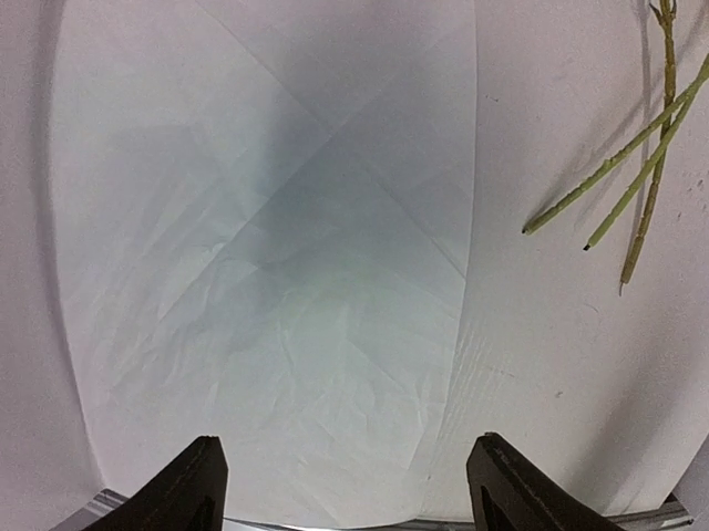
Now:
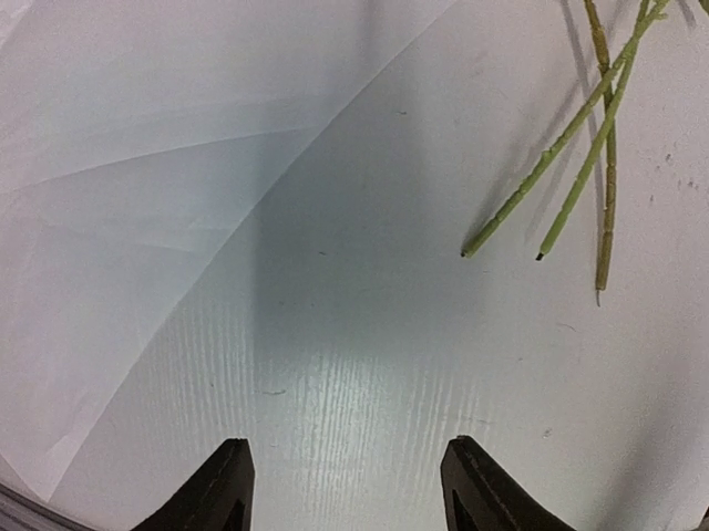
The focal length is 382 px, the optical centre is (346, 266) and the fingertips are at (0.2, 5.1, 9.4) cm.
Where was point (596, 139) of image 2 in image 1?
[650, 161]
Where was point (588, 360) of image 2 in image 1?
[603, 339]
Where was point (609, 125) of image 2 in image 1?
[661, 152]
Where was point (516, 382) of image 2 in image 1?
[544, 347]
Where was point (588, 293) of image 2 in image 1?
[614, 284]
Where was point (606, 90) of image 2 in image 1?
[666, 120]
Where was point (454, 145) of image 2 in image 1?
[533, 137]
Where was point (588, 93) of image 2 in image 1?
[649, 116]
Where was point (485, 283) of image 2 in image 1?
[536, 259]
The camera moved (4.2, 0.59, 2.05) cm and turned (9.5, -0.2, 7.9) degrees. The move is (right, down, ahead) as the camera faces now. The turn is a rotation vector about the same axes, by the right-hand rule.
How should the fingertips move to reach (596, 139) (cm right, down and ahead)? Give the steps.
Same point in image 1: (650, 161)
Lens distortion: too large to triangulate
Depth: about 14.9 cm
Right of the camera: about 12.0 cm
Down from the camera: about -6.0 cm
Offset = (right, down, depth) - fingertips = (12.0, -6.0, 14.9) - (0.2, 5.1, 9.4) = (11.8, -11.1, 5.5) cm
Between the fingers? no
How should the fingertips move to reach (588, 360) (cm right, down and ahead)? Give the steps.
Same point in image 1: (603, 339)
Lens distortion: too large to triangulate
Depth: about 17.9 cm
Right of the camera: about 13.5 cm
Down from the camera: about 5.2 cm
Offset = (right, down, depth) - fingertips = (13.5, 5.2, 17.9) - (0.2, 5.1, 9.4) = (13.3, 0.1, 8.5) cm
Between the fingers? no
